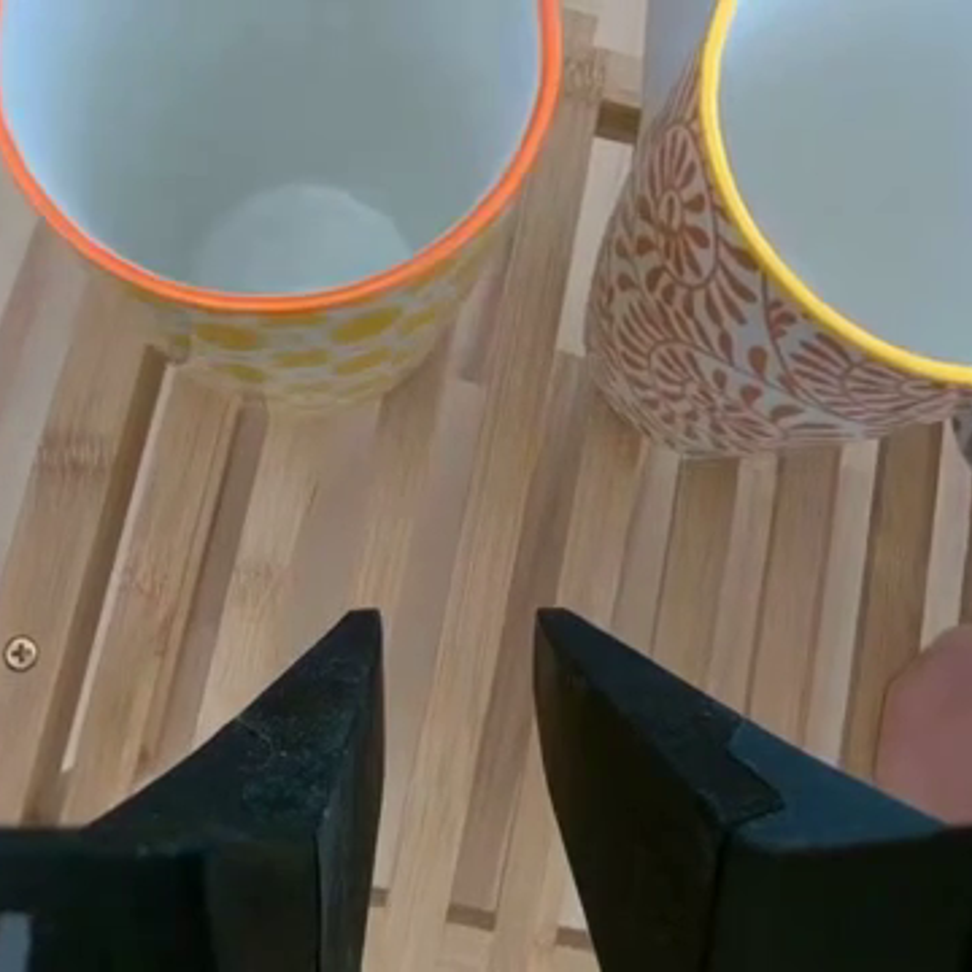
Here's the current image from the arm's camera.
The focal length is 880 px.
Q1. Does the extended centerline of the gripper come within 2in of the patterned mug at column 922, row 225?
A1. No

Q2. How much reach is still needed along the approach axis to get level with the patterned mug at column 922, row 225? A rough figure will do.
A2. 2in

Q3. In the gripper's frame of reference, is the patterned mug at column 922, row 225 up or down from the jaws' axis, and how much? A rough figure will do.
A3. 2in up

